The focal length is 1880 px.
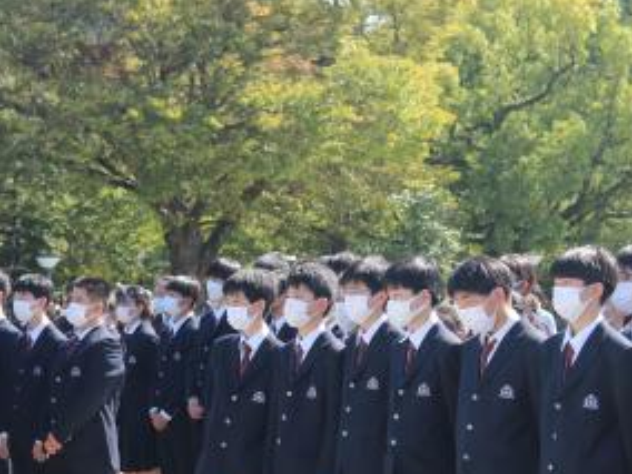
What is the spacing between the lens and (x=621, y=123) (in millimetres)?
40671

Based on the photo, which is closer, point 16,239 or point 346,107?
point 346,107

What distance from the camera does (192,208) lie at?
132 ft

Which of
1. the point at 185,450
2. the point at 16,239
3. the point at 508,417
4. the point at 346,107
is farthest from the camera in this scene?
the point at 16,239

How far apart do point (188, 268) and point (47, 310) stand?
88.1 ft

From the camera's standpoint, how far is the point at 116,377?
11705 millimetres

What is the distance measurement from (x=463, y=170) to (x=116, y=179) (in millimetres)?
7874

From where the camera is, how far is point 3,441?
1212 cm

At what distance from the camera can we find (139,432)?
567 inches

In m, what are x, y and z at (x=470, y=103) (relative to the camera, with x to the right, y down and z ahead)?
(3.43, -2.98, 42.35)

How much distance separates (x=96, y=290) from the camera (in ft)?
40.0

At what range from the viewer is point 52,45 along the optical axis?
40057 millimetres

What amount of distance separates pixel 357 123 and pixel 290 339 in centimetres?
2773

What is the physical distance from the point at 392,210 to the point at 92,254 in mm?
9100

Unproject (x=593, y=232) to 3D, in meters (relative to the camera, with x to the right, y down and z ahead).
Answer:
(6.05, -0.10, 41.93)

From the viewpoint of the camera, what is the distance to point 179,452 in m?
14.1

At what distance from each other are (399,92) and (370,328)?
28685 millimetres

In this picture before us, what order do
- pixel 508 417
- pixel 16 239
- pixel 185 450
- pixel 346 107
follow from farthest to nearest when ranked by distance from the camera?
pixel 16 239 > pixel 346 107 > pixel 185 450 > pixel 508 417

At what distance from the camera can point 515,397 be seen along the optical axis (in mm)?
8184

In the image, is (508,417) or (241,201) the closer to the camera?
(508,417)

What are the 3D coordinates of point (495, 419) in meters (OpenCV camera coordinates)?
(0.77, 0.78, 8.19)

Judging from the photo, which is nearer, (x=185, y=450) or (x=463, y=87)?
(x=185, y=450)

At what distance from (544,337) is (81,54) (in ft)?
108
